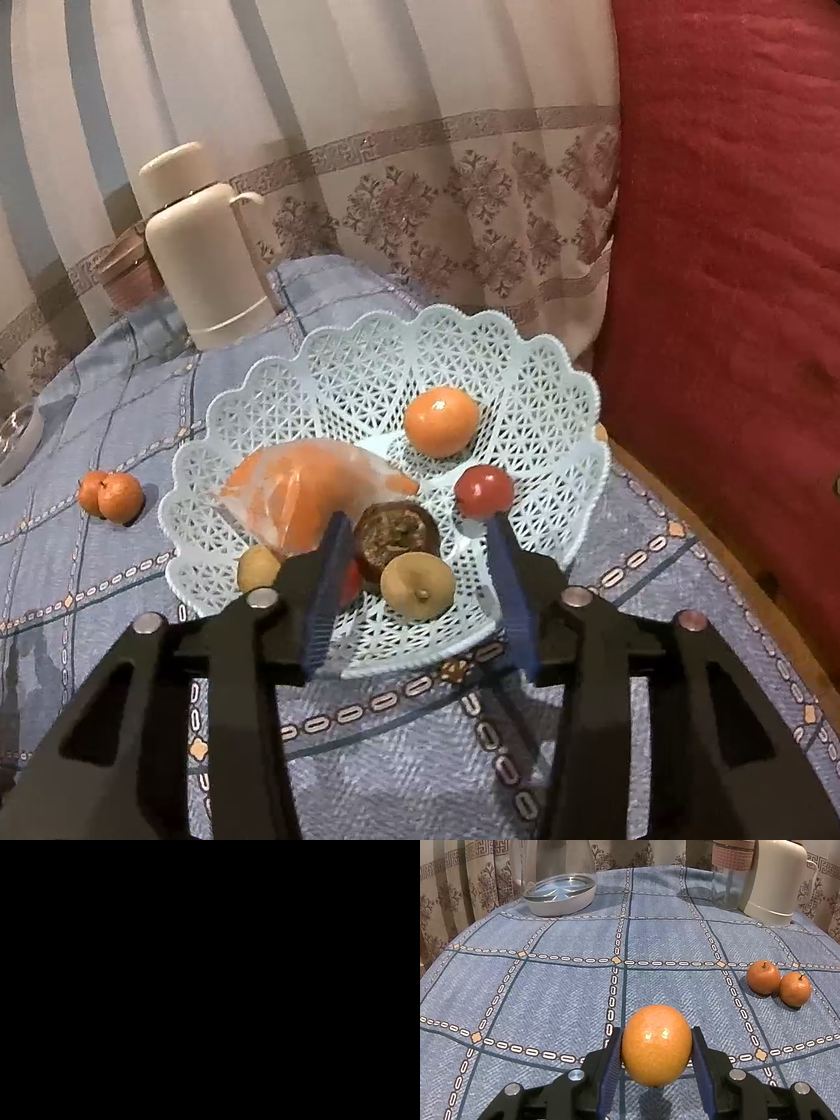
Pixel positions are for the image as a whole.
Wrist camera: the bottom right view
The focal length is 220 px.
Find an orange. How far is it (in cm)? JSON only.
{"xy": [656, 1045], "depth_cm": 9.7}
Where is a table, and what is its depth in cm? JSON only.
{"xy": [552, 998], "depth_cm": 19.9}
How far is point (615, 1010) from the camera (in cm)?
19.8
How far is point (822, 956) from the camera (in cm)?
30.8
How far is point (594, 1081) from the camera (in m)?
0.075
